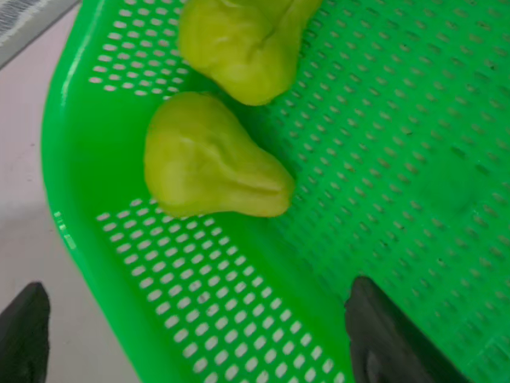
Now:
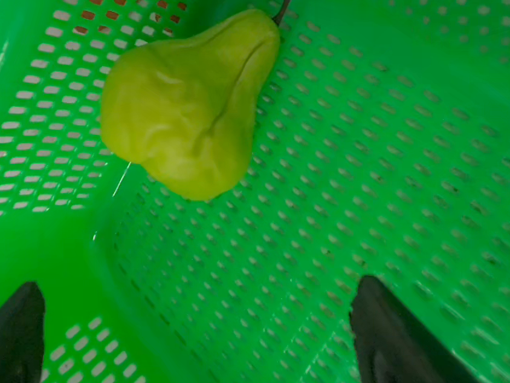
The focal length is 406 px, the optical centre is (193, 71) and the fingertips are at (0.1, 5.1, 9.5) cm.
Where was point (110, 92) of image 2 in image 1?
[187, 12]
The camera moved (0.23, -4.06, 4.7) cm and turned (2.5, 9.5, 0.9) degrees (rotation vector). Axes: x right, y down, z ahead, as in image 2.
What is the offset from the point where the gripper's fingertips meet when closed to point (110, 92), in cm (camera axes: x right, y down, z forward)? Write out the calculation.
Match in image 1: (187, 12)
Lens distortion: small, but non-square pixels can throw off triangulation
Depth ≈ 17.3 cm
Right of the camera = (x - centre x) × depth / focal length = (110 - 193) × 17.3 / 406 = -3.5 cm
Down from the camera = (y - centre y) × depth / focal length = (92 - 71) × 17.3 / 406 = 0.9 cm
From the fingertips = (right, down, depth) - fingertips = (-3.5, 0.9, 17.3) - (0.1, 5.1, 9.5) = (-3.6, -4.2, 7.8) cm
Is that point where the fingertips would close? no
